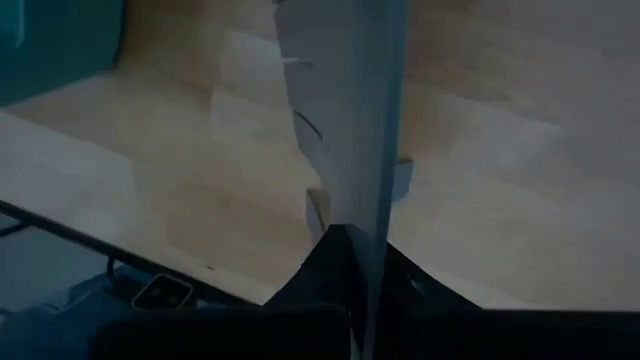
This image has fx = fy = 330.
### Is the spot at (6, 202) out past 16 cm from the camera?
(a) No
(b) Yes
(b)

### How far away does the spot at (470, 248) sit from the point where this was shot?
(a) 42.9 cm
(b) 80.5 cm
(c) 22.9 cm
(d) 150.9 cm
(c)

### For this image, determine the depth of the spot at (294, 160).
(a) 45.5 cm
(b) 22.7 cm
(b)

